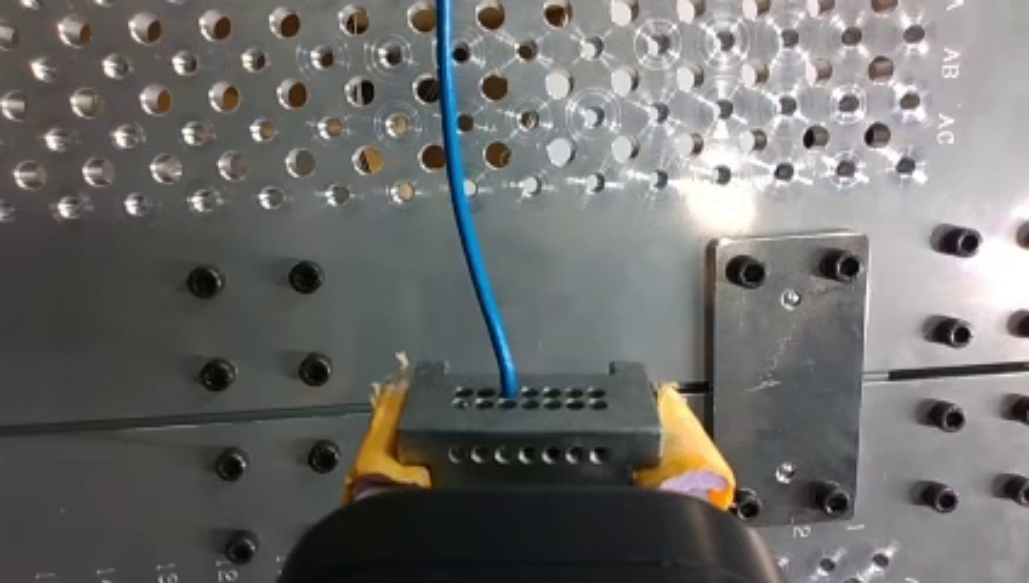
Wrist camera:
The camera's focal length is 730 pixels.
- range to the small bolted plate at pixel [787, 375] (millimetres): 244
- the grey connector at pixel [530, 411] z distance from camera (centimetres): 11.6
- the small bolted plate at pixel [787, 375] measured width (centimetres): 5.1
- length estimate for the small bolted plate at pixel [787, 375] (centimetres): 10.0
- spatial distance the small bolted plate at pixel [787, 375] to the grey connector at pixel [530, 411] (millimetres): 155
